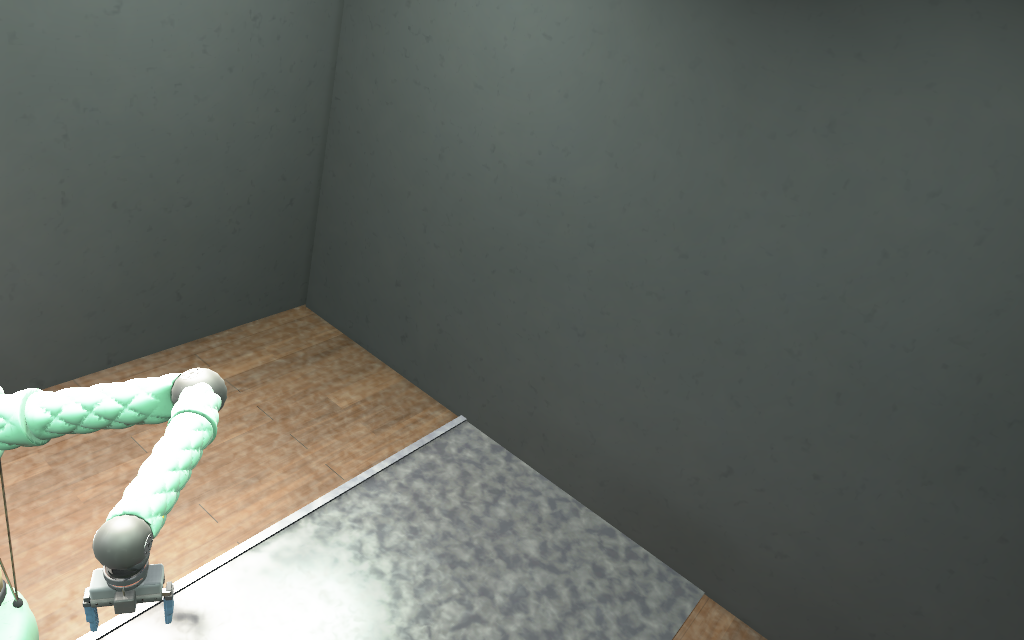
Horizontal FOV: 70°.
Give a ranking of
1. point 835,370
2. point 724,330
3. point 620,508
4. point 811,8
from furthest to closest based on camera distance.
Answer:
point 620,508 → point 724,330 → point 835,370 → point 811,8

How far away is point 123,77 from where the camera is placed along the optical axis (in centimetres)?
300.9

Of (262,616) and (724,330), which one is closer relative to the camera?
(262,616)

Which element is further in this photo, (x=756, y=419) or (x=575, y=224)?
(x=575, y=224)

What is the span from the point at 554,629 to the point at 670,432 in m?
1.492

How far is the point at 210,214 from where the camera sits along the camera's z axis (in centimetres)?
367.8

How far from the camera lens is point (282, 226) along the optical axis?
409.9cm

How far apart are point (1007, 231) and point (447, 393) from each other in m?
2.640

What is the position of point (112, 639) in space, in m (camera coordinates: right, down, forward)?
(-0.860, 0.688, 1.588)

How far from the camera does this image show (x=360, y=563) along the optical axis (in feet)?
6.280

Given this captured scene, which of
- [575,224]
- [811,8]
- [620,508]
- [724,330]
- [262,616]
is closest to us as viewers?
[262,616]

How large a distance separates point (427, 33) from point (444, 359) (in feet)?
5.340

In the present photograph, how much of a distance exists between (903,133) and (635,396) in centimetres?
148.8

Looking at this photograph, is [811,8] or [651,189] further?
[651,189]

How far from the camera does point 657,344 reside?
3.145 m

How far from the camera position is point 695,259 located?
9.627 feet

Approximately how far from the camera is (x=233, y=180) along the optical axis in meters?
3.687

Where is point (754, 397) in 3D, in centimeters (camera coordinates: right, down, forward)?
(96.9, 31.0, 294.9)

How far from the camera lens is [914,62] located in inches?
91.09

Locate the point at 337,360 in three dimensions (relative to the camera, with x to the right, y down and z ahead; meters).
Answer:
(-0.985, 0.229, 4.164)

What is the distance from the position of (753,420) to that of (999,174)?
1.229m

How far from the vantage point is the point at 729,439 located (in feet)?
10.063

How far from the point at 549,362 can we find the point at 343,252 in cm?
144.5
